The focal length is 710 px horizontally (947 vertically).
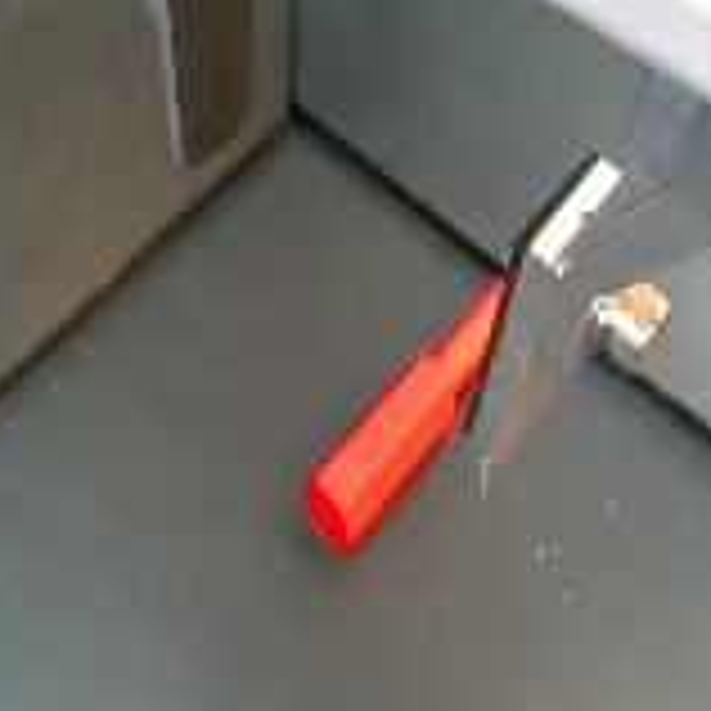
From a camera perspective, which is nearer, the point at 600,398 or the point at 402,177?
the point at 600,398

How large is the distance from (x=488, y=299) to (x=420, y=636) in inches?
3.84

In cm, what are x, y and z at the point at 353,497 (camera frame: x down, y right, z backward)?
(3.2, -0.1, -21.4)

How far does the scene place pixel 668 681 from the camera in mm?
219

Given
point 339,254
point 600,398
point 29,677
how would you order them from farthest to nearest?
point 339,254
point 600,398
point 29,677

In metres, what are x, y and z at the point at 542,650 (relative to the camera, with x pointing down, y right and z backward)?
(0.068, 0.057, -0.218)

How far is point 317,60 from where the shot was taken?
318 mm

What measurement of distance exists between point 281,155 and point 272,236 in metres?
0.039

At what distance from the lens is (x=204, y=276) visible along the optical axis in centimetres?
27.6

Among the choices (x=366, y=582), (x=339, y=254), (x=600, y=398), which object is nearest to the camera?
(x=366, y=582)

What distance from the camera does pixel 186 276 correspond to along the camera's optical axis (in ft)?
0.901

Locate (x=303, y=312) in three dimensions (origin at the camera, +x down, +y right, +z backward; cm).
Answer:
(-1.2, -2.0, -27.2)

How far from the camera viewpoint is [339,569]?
0.223m

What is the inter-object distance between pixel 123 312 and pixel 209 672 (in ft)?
0.366

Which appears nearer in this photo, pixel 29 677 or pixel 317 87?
pixel 29 677

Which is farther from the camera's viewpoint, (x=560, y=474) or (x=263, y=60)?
(x=263, y=60)

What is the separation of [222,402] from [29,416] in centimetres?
6.7

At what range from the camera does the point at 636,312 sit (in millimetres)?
119

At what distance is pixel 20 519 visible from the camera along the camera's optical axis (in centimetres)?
21.7

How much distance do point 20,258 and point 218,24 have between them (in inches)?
4.82

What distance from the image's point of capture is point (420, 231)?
0.301 meters

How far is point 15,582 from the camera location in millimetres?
207

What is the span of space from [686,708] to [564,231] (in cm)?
15.6
